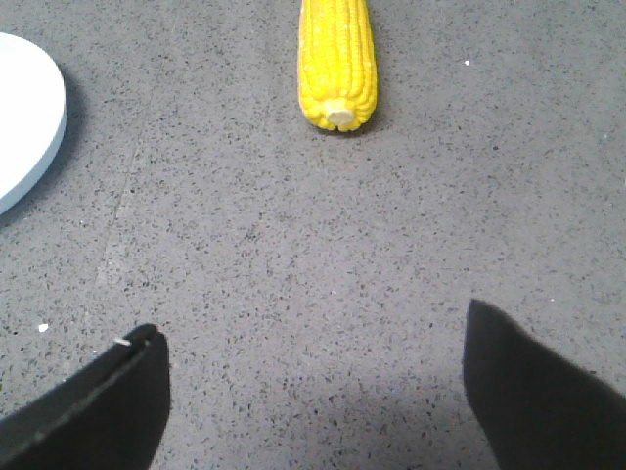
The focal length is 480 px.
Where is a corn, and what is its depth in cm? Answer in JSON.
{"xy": [337, 80], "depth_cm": 29.3}
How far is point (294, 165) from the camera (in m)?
0.31
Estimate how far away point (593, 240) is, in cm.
27.9
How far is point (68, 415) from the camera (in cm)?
7.6
